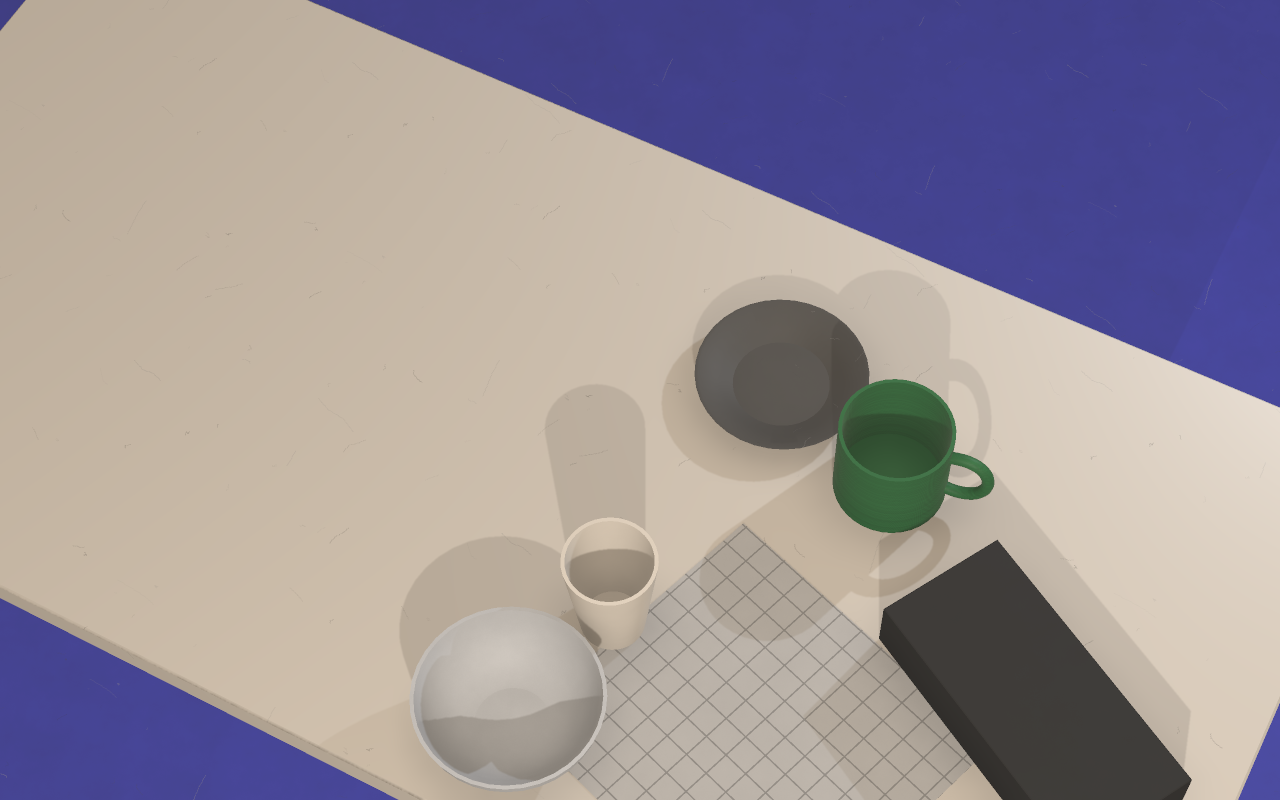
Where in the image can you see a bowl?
(508,699)

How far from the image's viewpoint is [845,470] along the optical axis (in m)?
1.953

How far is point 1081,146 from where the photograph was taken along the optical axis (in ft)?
10.458

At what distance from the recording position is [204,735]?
9.176ft

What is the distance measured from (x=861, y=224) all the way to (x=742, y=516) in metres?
1.186

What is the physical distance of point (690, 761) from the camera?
6.230 feet

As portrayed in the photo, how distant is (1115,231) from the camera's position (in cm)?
312.1

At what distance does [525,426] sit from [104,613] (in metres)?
0.368

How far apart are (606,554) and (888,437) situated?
10.55 inches

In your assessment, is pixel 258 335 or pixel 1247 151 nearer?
pixel 258 335

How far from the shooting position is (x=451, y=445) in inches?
80.37

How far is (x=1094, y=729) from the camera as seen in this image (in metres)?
1.849

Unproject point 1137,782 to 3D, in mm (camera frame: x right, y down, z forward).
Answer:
(363, 279, 1828)

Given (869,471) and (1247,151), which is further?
(1247,151)

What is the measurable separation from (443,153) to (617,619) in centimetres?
51.3

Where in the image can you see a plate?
[779,373]

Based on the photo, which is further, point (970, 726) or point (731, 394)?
point (731, 394)

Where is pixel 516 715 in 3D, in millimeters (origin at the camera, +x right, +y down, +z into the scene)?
(-95, 242, 1916)

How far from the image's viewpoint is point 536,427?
6.722 ft
